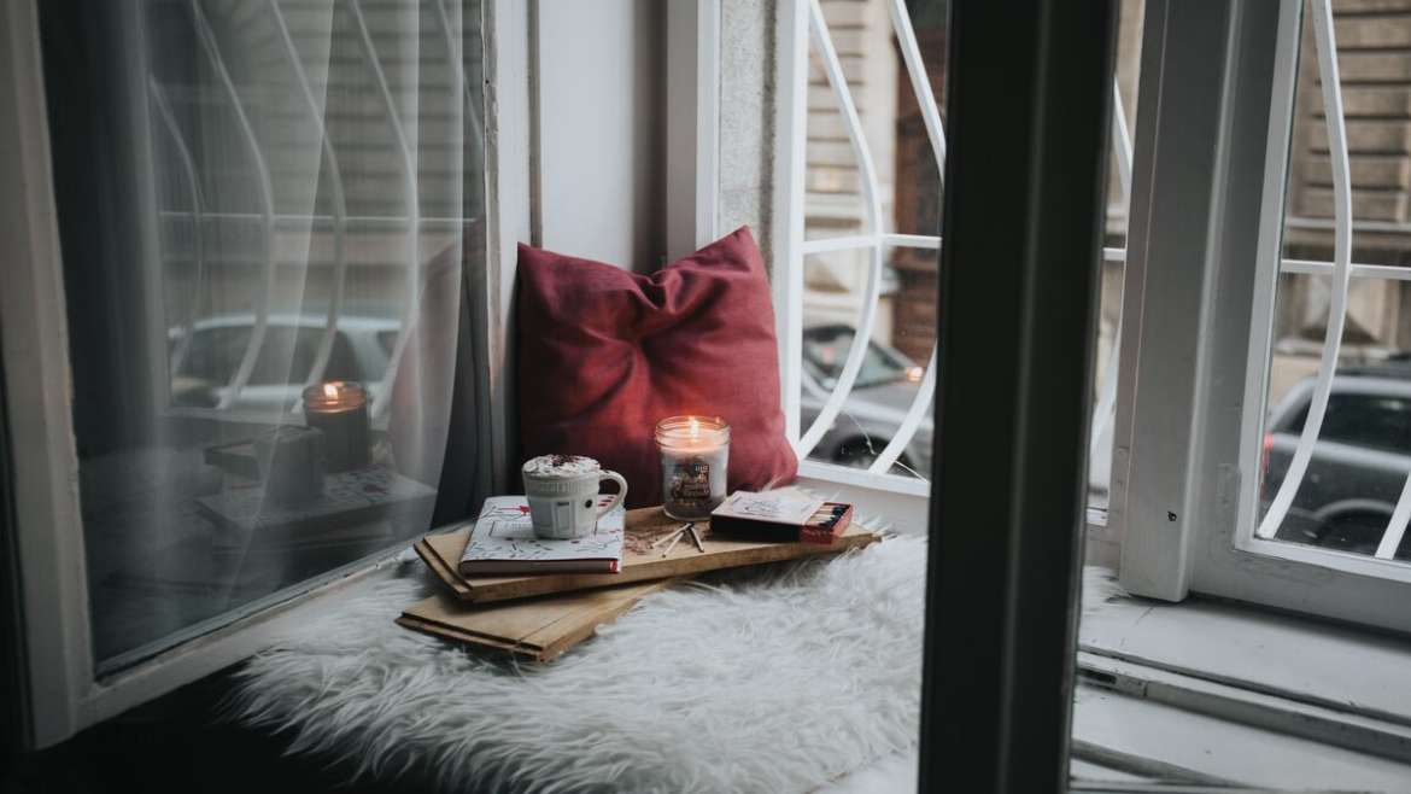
Question: What would the glass candle jar at (x=694, y=465) measure tip to tip? Tell me briefly.
Answer: Somewhere around 0.14 metres.

Question: How wide is the red velvet pillow from the gripper's point of view? Answer in a sentence.
Answer: That'd be about 0.37 metres.

Question: Give your best guess for how wide the glass candle jar at (x=694, y=465) is. Answer in a sentence.
Answer: It measures about 0.09 metres.

